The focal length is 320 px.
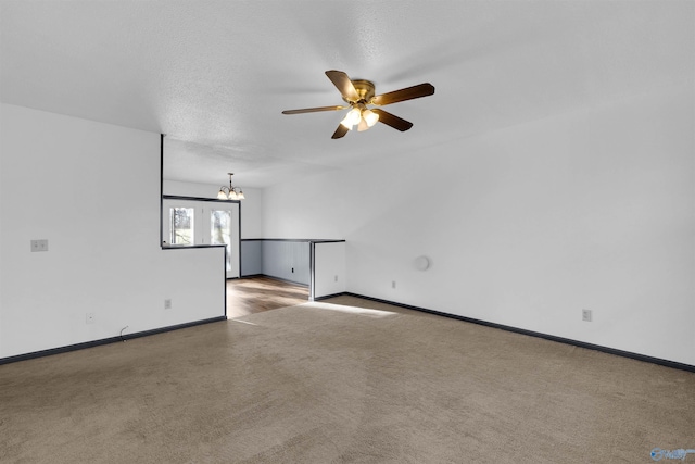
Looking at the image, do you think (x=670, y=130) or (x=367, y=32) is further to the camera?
(x=670, y=130)

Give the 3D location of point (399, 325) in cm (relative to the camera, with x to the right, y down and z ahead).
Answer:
(67, 121, 410)

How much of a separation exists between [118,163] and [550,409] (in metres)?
4.63

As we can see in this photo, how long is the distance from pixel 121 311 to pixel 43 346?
26.3 inches

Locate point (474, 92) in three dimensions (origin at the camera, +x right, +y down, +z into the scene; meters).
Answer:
(1.13, -1.24, 2.84)

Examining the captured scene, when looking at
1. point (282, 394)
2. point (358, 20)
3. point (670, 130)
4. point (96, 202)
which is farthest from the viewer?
point (96, 202)

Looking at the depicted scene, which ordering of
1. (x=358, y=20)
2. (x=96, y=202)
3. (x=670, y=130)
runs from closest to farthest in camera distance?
1. (x=358, y=20)
2. (x=670, y=130)
3. (x=96, y=202)

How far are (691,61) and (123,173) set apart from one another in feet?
17.2

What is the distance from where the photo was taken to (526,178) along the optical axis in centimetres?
371

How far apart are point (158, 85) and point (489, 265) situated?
4.00 m

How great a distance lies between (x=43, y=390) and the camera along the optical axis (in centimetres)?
244

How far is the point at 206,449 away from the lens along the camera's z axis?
69.7 inches

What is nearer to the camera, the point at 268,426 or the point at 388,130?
the point at 268,426

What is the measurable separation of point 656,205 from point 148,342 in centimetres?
525

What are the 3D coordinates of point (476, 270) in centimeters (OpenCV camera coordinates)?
(169, 50, 416)

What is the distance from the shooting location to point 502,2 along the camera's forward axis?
5.63ft

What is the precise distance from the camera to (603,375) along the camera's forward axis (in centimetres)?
267

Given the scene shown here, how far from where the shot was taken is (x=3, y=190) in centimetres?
293

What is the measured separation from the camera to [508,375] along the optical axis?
106 inches

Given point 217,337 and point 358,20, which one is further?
point 217,337

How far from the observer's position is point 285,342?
346cm

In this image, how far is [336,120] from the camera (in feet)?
11.4

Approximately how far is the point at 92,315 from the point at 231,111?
262 cm
